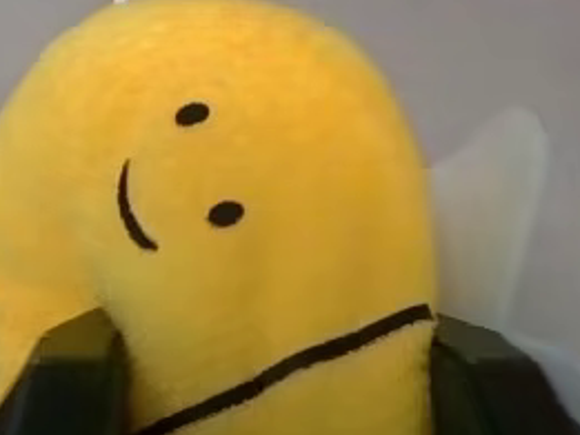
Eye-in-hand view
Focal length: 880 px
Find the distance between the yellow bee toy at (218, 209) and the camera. approx. 91 millimeters
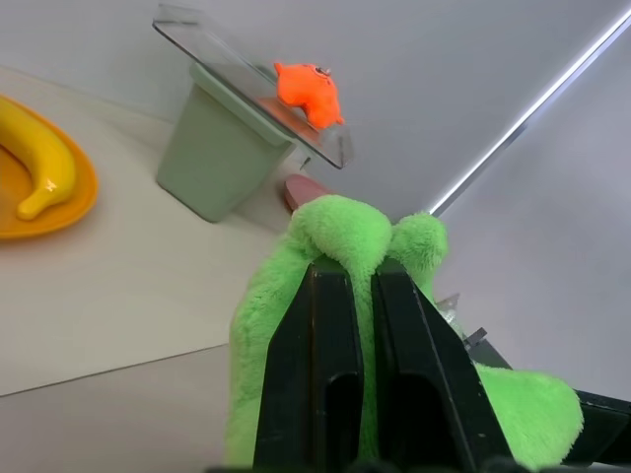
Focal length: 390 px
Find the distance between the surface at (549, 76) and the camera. approx. 1023 millimeters
